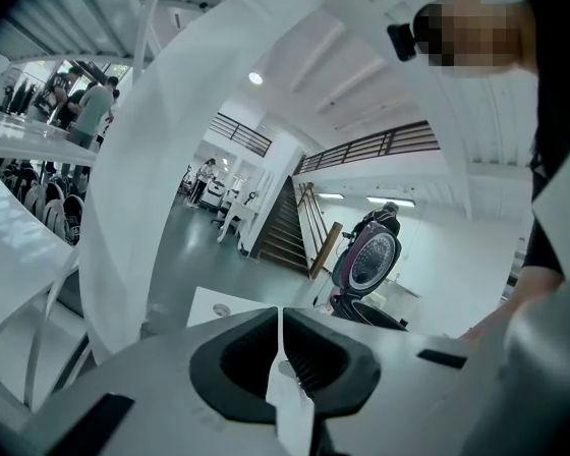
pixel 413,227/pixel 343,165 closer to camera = Pixel 413,227
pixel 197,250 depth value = 1.9 m
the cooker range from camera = 0.5 m
